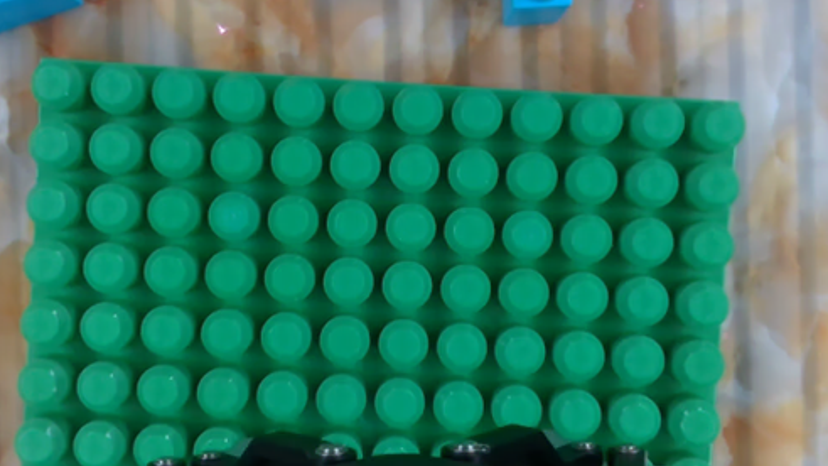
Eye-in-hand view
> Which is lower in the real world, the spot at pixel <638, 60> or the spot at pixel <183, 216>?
the spot at pixel <638, 60>
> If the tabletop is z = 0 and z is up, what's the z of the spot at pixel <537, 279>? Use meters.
0.040 metres
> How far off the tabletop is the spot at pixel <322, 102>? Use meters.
0.038 metres
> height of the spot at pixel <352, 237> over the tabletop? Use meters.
0.039 metres
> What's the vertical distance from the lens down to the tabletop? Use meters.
0.447 metres
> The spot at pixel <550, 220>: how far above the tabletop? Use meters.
0.031 metres
